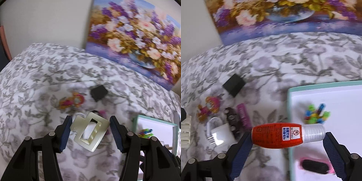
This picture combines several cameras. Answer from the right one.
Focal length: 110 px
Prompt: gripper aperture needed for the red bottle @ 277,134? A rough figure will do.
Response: 24 millimeters

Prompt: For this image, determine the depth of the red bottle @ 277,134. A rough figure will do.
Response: 103 millimeters

